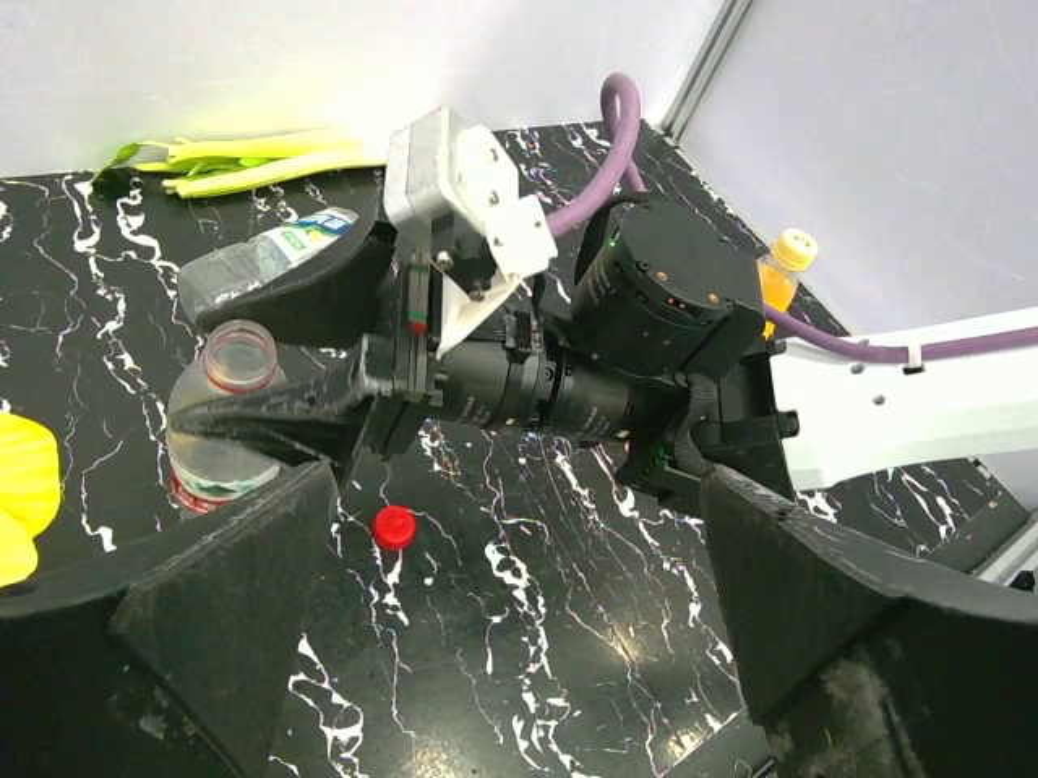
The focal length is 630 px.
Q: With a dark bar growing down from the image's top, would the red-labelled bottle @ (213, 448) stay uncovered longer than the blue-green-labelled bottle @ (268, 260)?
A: yes
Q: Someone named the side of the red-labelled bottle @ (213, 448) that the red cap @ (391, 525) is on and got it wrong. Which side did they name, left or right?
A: left
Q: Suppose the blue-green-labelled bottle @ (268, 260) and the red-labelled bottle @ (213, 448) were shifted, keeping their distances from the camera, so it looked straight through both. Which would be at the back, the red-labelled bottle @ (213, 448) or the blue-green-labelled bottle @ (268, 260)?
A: the blue-green-labelled bottle
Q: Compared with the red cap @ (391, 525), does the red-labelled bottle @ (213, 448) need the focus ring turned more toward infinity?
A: no
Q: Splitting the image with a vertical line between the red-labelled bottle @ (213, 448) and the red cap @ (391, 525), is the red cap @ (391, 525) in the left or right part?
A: right
